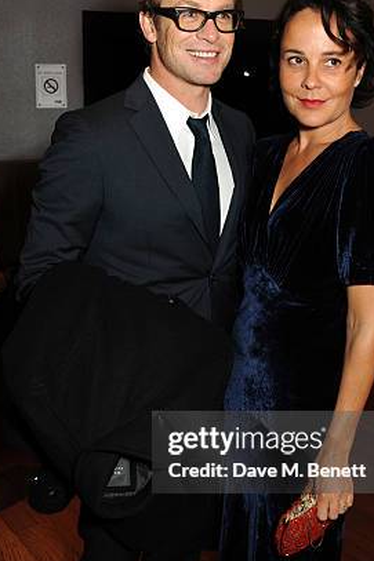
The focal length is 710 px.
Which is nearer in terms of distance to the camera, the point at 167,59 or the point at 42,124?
the point at 167,59

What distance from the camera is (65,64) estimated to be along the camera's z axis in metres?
5.38

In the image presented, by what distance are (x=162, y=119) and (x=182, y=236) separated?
0.26m

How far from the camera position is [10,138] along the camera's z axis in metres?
5.39

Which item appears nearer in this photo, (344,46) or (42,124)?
(344,46)

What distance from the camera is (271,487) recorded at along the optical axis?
5.15ft

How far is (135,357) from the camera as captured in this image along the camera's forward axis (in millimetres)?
1244

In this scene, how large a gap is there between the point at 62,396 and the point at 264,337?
48 centimetres

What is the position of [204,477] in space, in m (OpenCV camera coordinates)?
(0.04, 0.43, 1.52)

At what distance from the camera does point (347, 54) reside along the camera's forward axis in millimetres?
1432

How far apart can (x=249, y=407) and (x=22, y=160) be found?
168 inches

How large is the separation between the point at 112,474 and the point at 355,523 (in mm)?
1794

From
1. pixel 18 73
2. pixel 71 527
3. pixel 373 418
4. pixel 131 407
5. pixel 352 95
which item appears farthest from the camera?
pixel 18 73

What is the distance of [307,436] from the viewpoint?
1564 mm

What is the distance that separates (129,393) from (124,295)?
178 mm

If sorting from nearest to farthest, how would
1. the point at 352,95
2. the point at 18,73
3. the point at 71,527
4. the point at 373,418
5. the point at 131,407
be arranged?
1. the point at 131,407
2. the point at 352,95
3. the point at 71,527
4. the point at 373,418
5. the point at 18,73

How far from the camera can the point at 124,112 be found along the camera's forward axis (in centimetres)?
155

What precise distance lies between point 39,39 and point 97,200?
13.8 feet

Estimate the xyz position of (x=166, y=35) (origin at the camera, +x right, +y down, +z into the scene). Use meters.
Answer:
(-0.04, -0.53, 1.57)

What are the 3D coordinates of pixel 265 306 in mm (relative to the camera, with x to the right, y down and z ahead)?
(167, 56, 1490)

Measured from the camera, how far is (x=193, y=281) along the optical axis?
1.59 m

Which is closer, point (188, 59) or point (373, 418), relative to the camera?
point (188, 59)

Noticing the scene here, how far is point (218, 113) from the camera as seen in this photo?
1.77 metres
